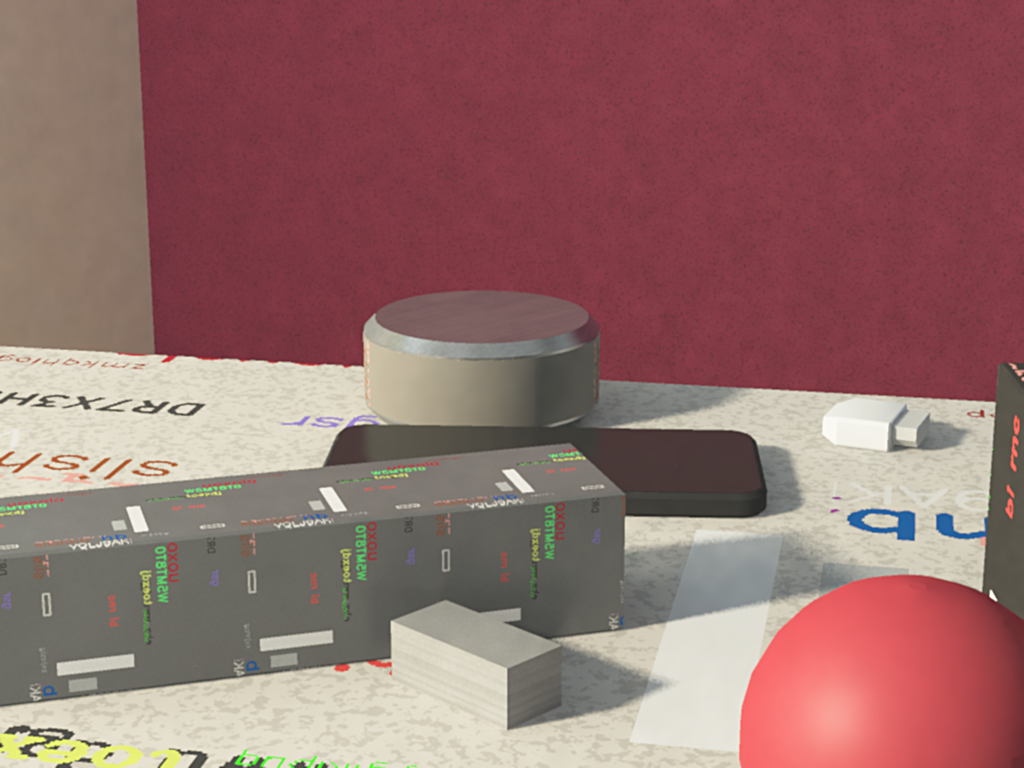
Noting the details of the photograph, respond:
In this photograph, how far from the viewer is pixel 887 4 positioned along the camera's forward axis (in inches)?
115.73

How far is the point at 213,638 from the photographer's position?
0.499m

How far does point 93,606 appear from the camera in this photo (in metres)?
0.488

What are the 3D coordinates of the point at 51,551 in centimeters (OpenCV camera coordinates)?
(-11.1, 4.0, 48.1)

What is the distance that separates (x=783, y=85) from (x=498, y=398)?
8.036 feet

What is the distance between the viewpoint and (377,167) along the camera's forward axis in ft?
11.358

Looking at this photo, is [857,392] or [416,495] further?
[857,392]

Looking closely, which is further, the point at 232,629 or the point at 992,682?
the point at 232,629

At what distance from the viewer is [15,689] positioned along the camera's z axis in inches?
19.19

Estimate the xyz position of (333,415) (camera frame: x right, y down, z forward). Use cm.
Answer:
(-6.4, 1.1, 72.0)

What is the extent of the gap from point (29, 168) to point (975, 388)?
64.69 inches

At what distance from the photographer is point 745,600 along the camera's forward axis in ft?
1.816

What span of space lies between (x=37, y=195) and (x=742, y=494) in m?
3.028

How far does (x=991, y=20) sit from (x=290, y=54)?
1248mm

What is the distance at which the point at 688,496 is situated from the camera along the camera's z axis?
0.615 m

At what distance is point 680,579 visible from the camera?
0.568m

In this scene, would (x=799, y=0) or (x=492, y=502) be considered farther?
(x=799, y=0)
